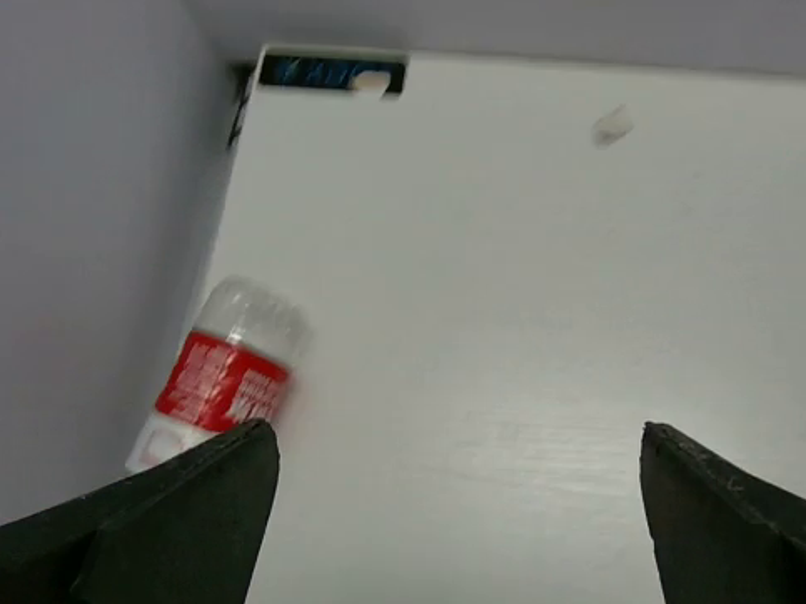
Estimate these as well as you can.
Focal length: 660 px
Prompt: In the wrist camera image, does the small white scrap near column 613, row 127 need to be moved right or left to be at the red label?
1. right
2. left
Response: 2. left

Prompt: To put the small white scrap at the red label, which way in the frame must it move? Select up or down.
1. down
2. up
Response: 1. down

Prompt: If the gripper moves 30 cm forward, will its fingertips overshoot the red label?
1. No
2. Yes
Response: 2. Yes

